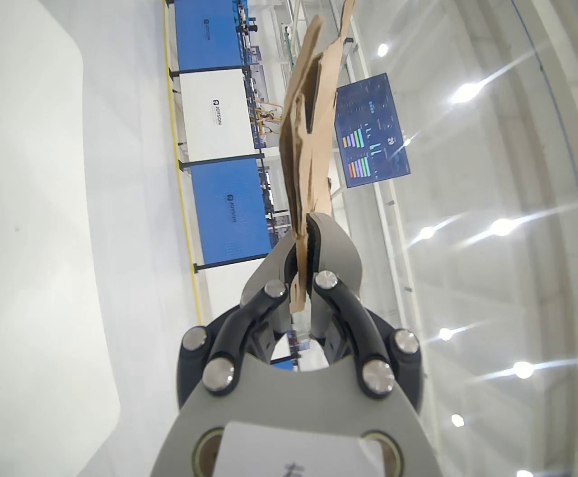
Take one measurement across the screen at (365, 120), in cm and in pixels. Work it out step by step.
True size ≈ 188.6 cm
Endpoints: (357, 81), (379, 181)
Size in the image = √((379 - 357)² + (181 - 81)²) = 102 px
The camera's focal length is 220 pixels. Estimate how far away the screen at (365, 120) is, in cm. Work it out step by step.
Depth = focal length · true size / size in the image = 220 · 188.6 / 102 = 406.8 cm
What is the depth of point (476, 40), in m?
2.956
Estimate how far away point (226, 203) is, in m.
3.129
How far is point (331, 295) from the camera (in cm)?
8.1
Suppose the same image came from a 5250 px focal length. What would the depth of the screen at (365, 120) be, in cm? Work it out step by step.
Depth = focal length · true size / size in the image = 5250 · 188.6 / 102 = 9707.4 cm
